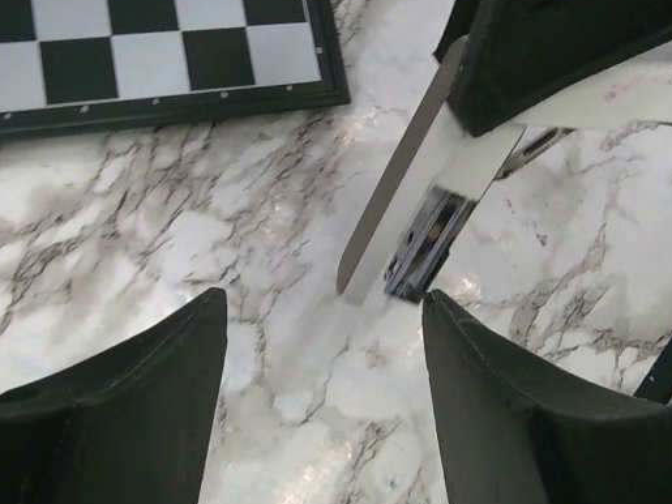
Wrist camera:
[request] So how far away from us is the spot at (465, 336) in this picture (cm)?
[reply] 10.5
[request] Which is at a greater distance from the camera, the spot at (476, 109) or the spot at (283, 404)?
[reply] spot at (283, 404)
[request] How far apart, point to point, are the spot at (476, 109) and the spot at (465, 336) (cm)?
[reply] 7.0
